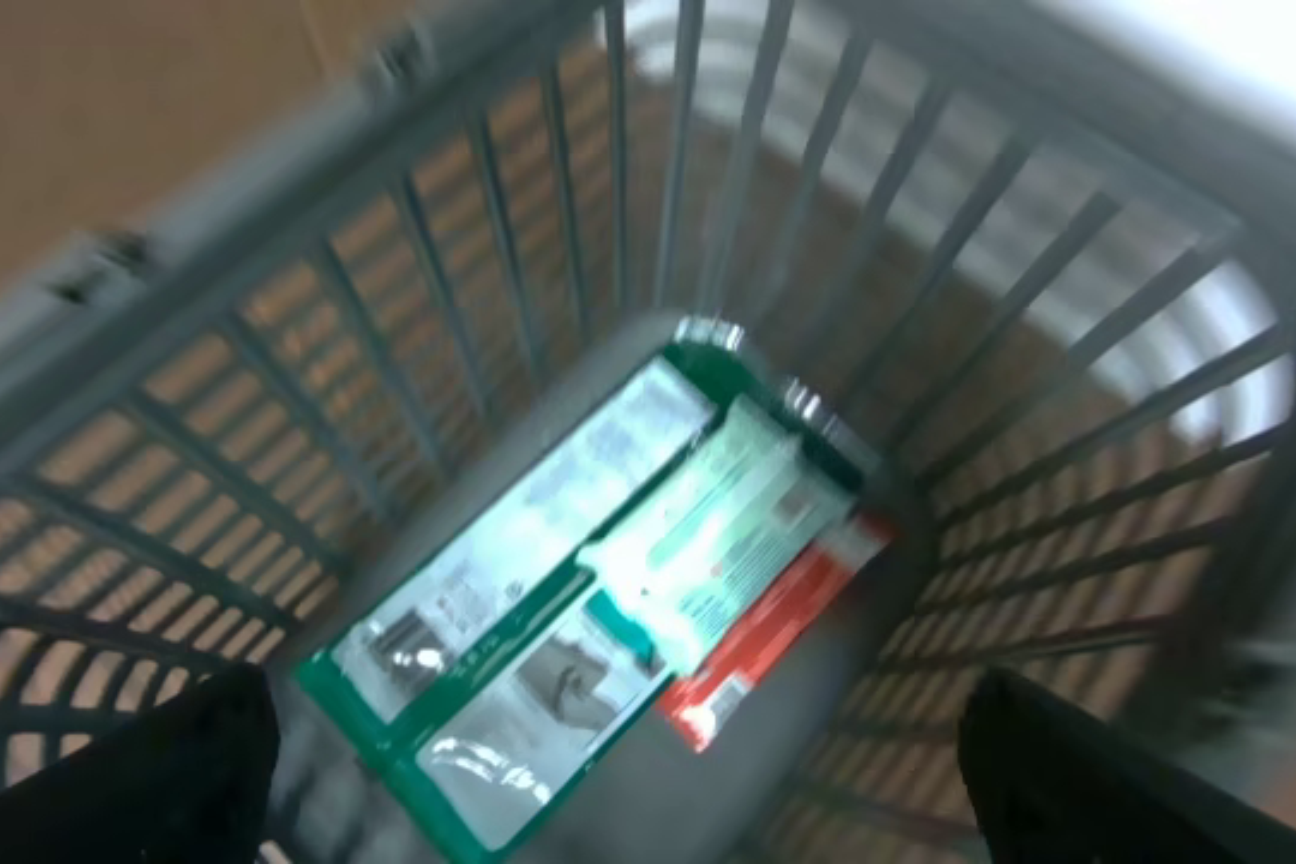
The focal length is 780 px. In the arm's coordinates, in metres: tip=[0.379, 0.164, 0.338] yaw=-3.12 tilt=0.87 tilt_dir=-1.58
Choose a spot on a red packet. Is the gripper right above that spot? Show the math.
Red packet: at (699, 697)
Spot straight below the gripper: (583, 755)
Offset right in the image: about 0.058 m
Offset up in the image: about 0.028 m
Image right, in the arm's axes = (cos(yaw), sin(yaw)) = (cos(-3.12), sin(-3.12)) = (-1.000, -0.022)
Image up, in the arm's axes = (-sin(yaw), cos(yaw)) = (0.022, -1.000)
Move = offset right * image right + offset up * image up = 0.058 * (-1.000, -0.022) + 0.028 * (0.022, -1.000) = (-0.057, -0.029) m
Goal = tip + move = (0.379, 0.164) + (-0.057, -0.029) = (0.322, 0.135) m
Length of the move = sqrt((-0.057)^2 + (-0.029)^2) = 0.064 m
Lined up (within 0.02 m)? 0.064 >= 0.02, so no
